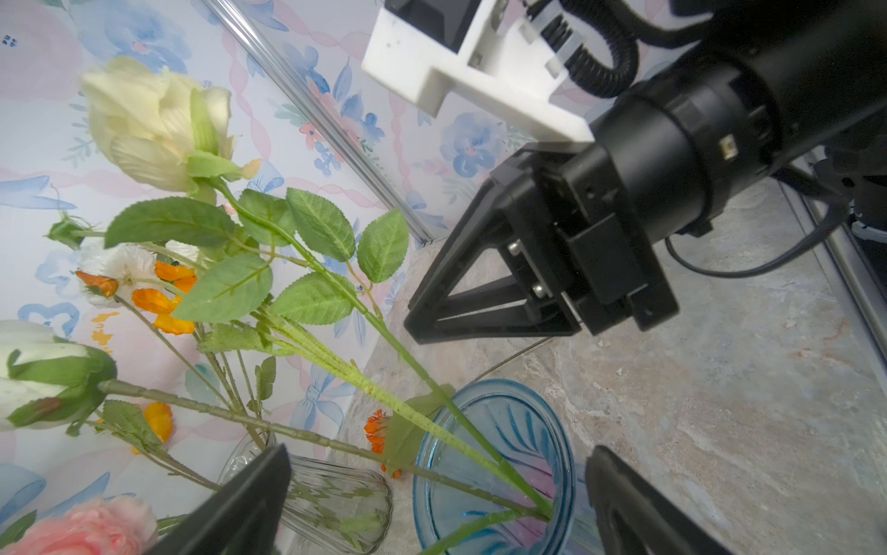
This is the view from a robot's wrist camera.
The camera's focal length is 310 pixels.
- I need the width of the leaf at (232, 287). Tell me briefly.
- The real-world width of the leaf at (232, 287) is close to 3.2 centimeters.
- Guess how far the orange bloom at (103, 286) is from the lens. Tell me briefly.
- Along the camera's viewing axis, the orange bloom at (103, 286) is 25.9 centimeters out.
- I'd like the distance from the camera to the leaf at (232, 287). Tell me briefly.
- Measured from the camera, the leaf at (232, 287) is 18.8 centimeters away.
